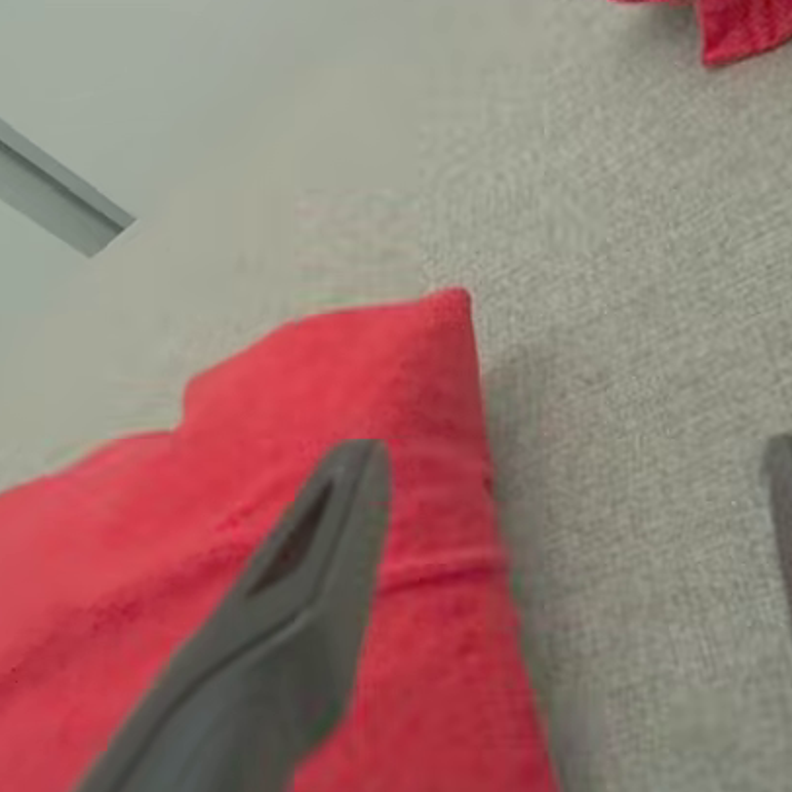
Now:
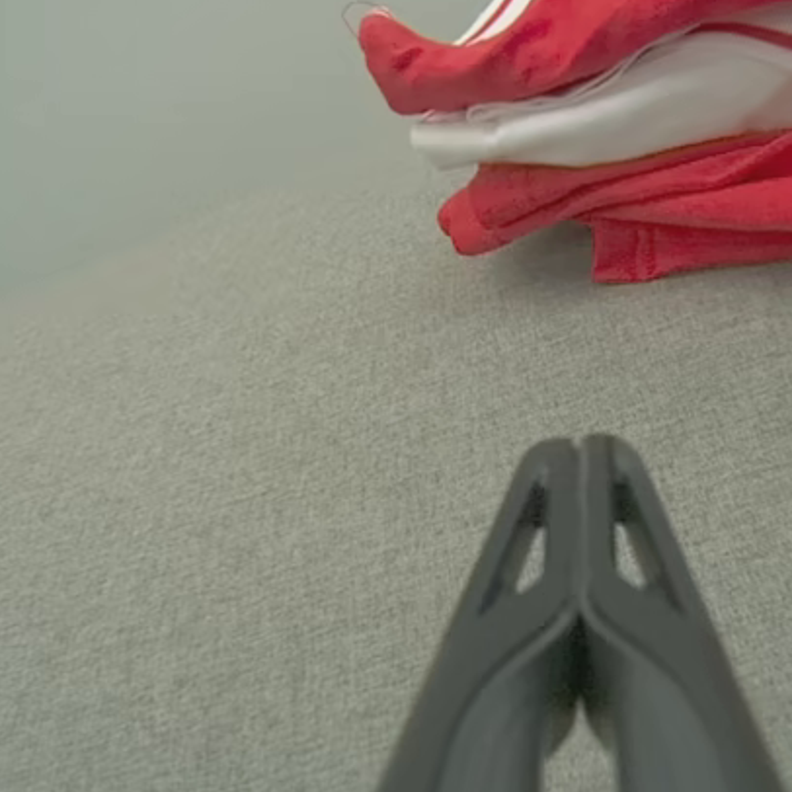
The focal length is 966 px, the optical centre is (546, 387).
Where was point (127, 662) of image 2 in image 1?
hidden
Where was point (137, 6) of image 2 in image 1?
out of view
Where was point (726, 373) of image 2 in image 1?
out of view
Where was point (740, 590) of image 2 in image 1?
out of view
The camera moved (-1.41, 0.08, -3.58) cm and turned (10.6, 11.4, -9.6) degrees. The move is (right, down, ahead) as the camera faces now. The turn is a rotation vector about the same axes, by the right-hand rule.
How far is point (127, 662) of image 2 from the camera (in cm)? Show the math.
In image 1: hidden, so can't triangulate
Depth ≈ 24.0 cm
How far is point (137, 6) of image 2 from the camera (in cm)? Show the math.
In image 1: out of view, so can't triangulate
Depth ≈ 67.3 cm
